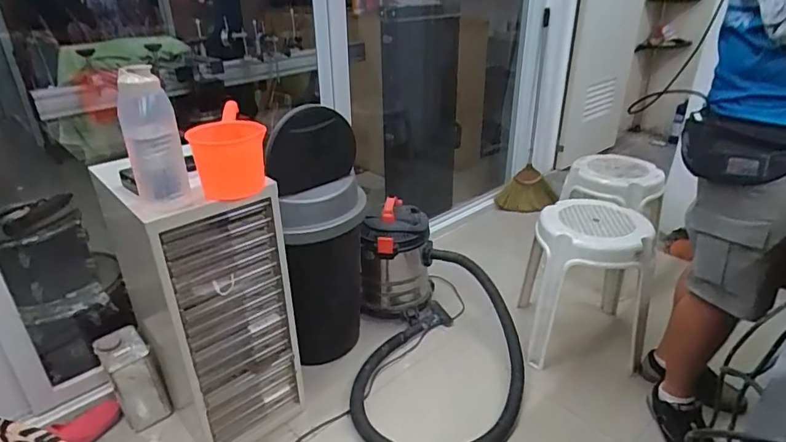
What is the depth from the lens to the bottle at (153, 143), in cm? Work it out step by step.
Edge pixels: (134, 65), (169, 206)
Actual size parallel to the image plane ≈ 28.1 cm
Size in the image = √((169 - 134)² + (206 - 65)²) = 145 px
Focal length ≈ 490 px
Distance from the camera = focal length × actual size / size in the image = 490 × 28.1 / 145 = 95.0 cm
